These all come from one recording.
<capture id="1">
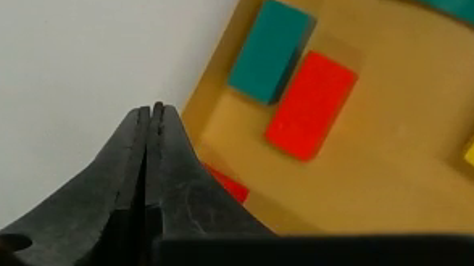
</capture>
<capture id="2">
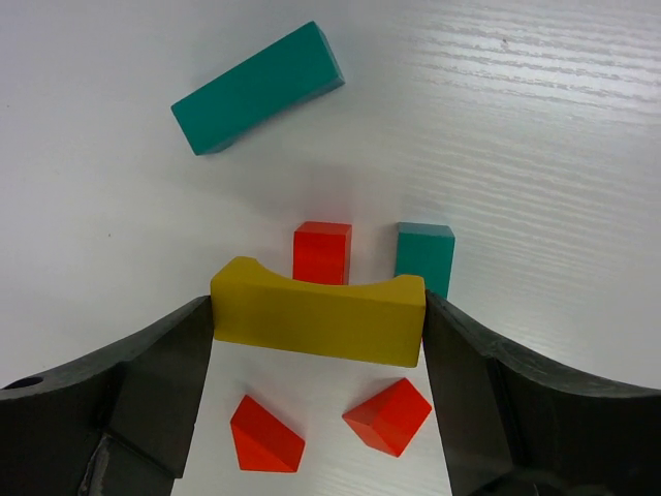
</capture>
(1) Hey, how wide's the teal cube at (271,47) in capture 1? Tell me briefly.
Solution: Around 1.1 inches, I'd say.
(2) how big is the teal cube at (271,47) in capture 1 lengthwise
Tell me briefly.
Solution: Around 2.0 inches, longest side.
